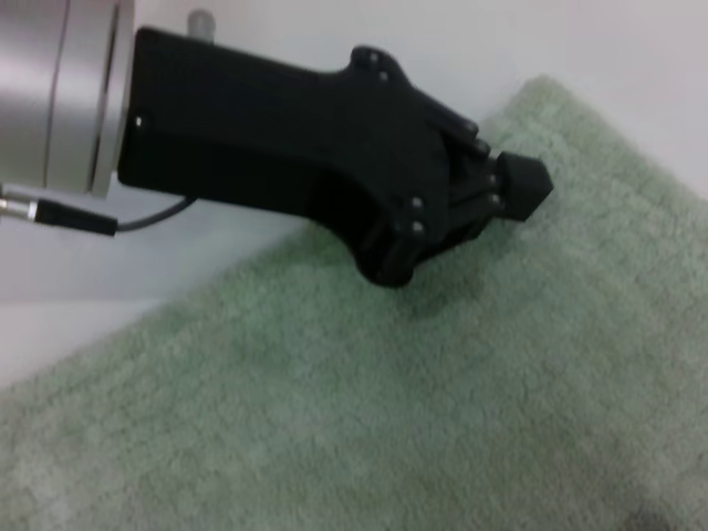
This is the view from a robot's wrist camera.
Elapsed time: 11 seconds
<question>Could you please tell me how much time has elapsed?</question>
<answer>The elapsed time is 11 seconds.</answer>
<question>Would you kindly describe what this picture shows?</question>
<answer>A black robotic gripper attached to a silver arm reaches over a soft, pale green cloth lying on a white surface.</answer>
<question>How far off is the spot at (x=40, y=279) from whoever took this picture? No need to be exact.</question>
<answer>245 millimeters</answer>
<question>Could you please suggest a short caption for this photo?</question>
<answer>Robot gripper over green fabric</answer>
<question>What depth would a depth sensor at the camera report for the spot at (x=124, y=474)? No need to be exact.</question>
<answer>207 millimeters</answer>
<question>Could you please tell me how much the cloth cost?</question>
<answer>I'm sorry, but I can't tell the cloth's price from a photo.</answer>
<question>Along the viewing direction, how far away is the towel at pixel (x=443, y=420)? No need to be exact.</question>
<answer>212 millimeters</answer>
